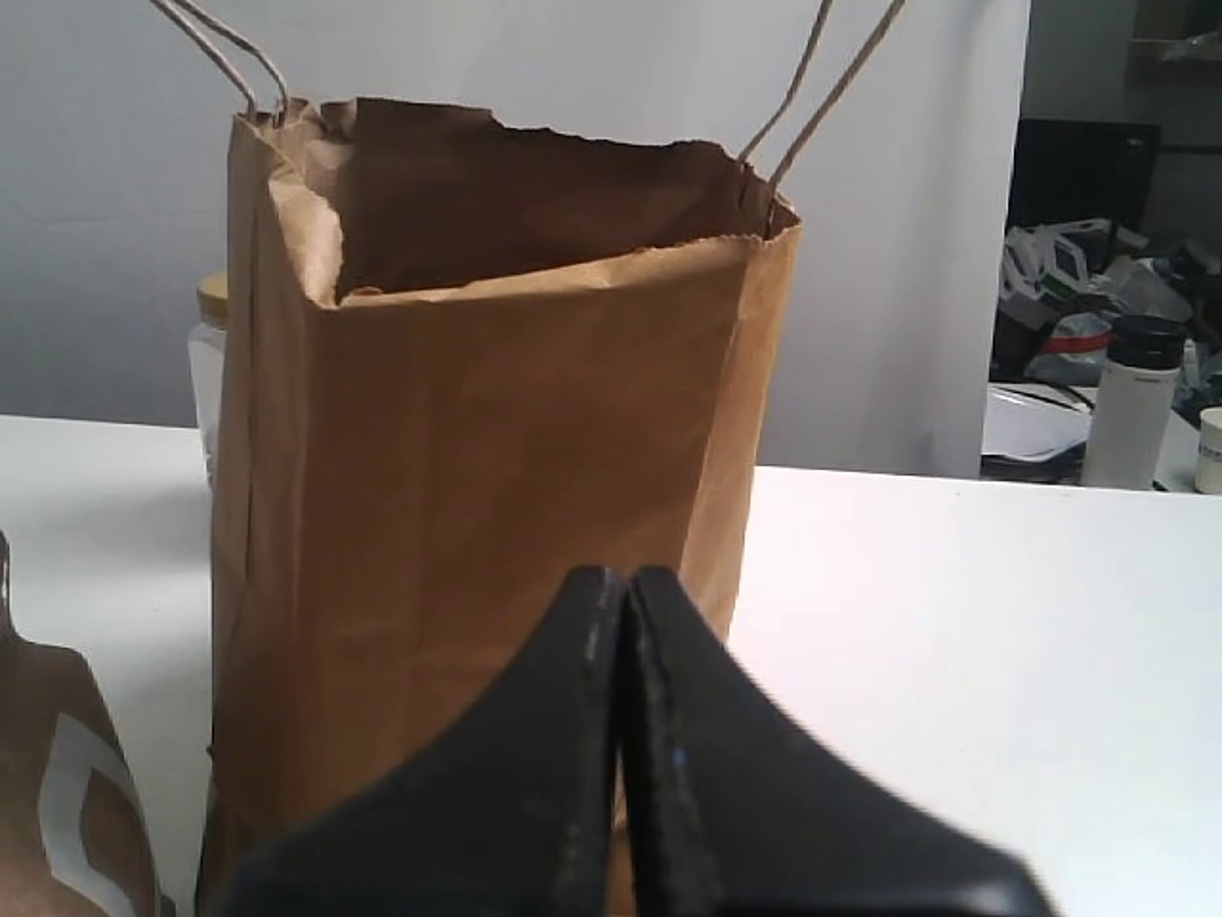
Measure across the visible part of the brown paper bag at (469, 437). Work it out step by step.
Actual span ≈ 16.8 cm
Edges: (219, 444), (759, 429)
Apparent span = sqrt((759 - 219)^2 + (444 - 429)^2) = 540 px
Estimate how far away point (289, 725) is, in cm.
28.3
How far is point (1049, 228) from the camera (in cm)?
347.8
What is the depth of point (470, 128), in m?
0.424
